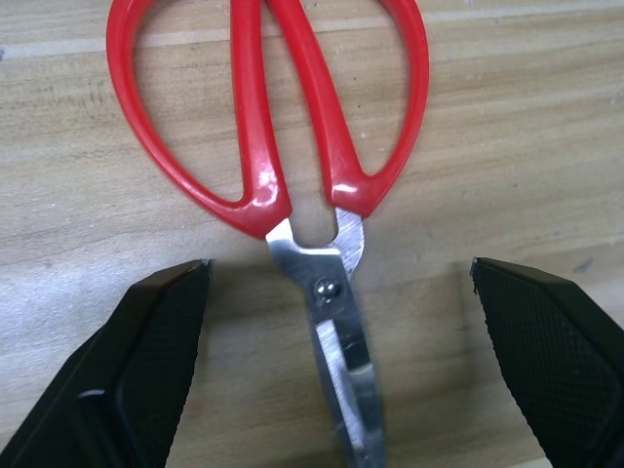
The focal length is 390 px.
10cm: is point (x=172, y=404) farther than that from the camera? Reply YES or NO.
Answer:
NO
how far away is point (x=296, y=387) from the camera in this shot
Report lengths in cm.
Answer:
10.5cm
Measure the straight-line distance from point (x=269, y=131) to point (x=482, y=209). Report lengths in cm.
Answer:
6.8cm
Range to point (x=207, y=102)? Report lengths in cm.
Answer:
10.9cm
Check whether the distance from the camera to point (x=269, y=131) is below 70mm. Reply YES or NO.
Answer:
NO
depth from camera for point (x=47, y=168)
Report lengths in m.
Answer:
0.102m
